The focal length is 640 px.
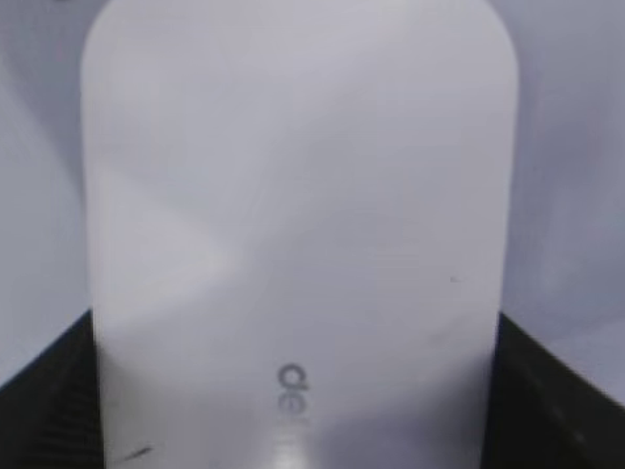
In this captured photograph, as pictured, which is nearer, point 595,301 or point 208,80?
point 208,80

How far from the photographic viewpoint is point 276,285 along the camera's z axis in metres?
0.096

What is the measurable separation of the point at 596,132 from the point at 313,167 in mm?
70

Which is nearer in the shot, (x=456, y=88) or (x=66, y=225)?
(x=456, y=88)

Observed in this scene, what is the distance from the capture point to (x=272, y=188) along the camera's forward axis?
9.2 cm

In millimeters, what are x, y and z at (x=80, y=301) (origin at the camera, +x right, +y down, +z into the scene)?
(-55, 16, 152)

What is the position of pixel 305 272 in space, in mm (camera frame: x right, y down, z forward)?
(-1, 6, 95)

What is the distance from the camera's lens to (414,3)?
8.5 centimetres

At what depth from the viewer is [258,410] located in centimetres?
10.1

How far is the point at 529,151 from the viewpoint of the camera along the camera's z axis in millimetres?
133

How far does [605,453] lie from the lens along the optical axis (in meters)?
0.074

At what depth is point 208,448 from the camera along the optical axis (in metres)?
0.103

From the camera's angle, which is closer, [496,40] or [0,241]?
[496,40]

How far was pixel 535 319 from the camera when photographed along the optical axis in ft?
0.474

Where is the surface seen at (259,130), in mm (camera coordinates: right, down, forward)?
(-7, -15, 90)

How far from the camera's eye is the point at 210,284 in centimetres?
9.5

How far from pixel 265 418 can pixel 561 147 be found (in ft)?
0.263

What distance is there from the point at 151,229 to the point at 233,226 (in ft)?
0.039

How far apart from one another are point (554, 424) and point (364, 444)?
0.032 m
